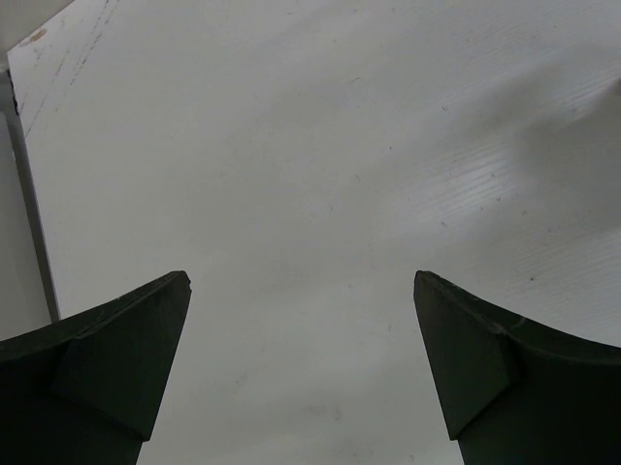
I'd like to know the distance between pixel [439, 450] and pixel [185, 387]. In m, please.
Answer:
I'd say 0.233 m.
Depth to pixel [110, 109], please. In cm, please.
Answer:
That's 42.6 cm.
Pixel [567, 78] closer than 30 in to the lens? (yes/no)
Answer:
Yes
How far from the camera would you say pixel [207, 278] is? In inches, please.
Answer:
I'd estimate 14.4 in.
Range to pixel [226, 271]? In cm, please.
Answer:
Estimated at 35.8 cm.
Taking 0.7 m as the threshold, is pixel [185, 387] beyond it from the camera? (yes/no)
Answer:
No
